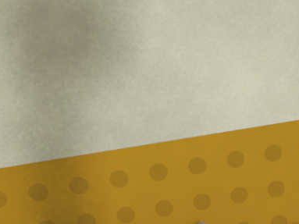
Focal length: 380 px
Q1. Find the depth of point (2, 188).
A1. About 14.6 centimetres

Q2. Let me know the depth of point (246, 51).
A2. About 14.0 centimetres

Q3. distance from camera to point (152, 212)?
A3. About 15.0 centimetres

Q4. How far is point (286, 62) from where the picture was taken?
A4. About 14.1 centimetres

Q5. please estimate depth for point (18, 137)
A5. About 14.3 centimetres

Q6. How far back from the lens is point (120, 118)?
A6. About 14.3 centimetres

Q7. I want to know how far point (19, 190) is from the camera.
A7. About 14.7 centimetres

